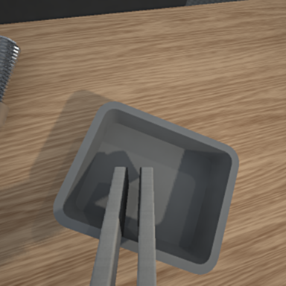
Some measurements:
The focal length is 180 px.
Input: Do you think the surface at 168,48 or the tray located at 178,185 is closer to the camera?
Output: the tray located at 178,185
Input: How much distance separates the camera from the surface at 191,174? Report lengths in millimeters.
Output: 167mm
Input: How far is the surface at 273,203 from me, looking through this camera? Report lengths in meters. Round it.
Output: 0.17m
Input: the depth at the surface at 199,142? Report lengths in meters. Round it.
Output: 0.14m
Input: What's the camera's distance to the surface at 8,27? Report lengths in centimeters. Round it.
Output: 18cm
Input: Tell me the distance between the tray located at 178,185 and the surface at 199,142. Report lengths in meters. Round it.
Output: 0.05m
